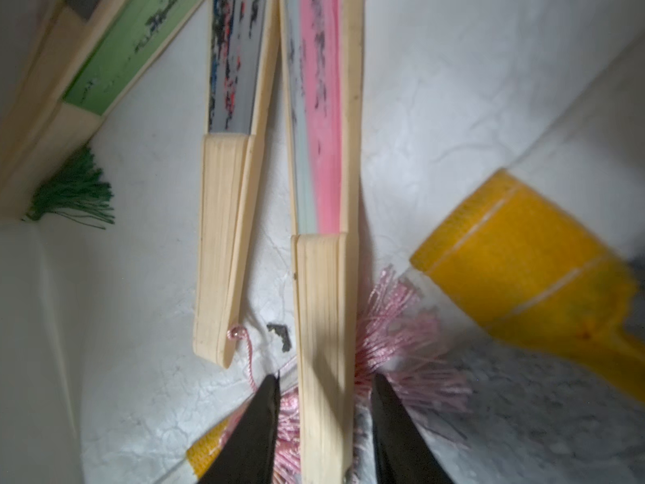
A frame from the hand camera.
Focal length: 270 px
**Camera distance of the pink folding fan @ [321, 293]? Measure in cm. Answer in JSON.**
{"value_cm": 10.7}

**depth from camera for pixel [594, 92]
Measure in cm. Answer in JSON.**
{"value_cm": 8.7}

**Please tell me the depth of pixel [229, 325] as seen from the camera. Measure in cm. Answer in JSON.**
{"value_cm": 13.8}

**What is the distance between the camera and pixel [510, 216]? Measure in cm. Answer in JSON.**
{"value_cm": 9.3}

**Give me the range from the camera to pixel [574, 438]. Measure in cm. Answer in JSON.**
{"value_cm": 9.0}

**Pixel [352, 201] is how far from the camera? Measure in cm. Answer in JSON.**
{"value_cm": 10.4}

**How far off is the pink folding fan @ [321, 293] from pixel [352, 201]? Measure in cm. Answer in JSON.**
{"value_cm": 3.6}

